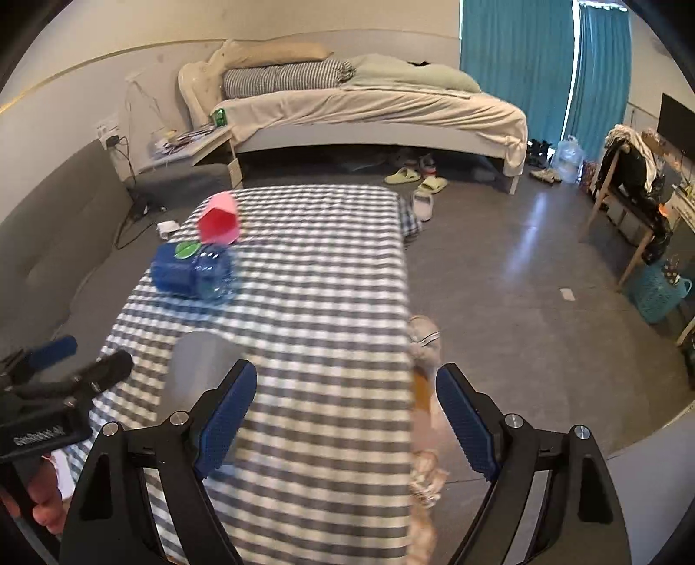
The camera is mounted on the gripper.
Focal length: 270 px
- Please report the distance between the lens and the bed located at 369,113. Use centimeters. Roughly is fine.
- 126 centimeters.
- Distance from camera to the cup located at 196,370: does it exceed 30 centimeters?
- No.
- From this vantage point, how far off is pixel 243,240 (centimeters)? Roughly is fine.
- 38 centimeters.
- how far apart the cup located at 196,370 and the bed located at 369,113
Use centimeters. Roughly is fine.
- 154 centimeters.
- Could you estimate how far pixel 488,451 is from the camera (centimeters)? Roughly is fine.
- 6 centimeters.
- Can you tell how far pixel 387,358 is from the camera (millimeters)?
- 247 millimeters.
